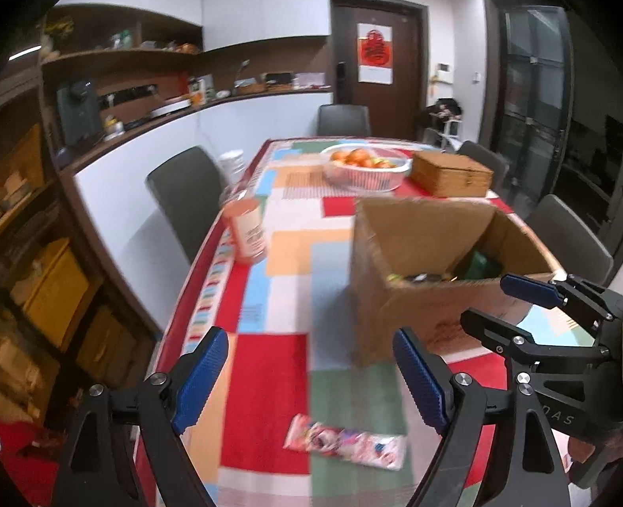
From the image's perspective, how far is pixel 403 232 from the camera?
0.314 m

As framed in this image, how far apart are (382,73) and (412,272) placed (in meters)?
2.422

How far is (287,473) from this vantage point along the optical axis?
17.4cm

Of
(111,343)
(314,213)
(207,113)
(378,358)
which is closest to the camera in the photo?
(378,358)

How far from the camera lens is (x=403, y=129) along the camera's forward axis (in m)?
2.247

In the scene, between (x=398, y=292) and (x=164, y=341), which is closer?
(x=398, y=292)

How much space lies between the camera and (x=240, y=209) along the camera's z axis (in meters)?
0.362

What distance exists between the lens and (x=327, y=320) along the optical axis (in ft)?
1.083

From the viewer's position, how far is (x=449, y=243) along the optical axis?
32.4cm

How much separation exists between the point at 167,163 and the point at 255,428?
0.832m

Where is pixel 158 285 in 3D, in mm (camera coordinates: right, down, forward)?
(-706, 139, 962)

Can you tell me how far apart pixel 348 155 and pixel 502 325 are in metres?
0.698

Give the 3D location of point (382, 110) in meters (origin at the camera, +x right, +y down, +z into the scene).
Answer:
(0.727, -1.480, 2.135)

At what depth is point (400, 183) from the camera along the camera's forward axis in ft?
2.171

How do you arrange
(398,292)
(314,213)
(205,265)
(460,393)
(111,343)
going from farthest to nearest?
(111,343)
(314,213)
(205,265)
(398,292)
(460,393)

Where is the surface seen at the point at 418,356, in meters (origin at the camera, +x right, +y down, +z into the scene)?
(0.044, 0.042, 0.087)

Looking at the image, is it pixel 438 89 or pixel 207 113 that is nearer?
pixel 207 113

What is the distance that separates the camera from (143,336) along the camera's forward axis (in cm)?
99.0

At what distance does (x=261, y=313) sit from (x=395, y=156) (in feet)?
2.074

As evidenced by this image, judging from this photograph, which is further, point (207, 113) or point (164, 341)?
point (207, 113)

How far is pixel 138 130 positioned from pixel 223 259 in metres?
0.866

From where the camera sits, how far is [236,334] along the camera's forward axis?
1.025ft

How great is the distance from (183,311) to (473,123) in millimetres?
2372
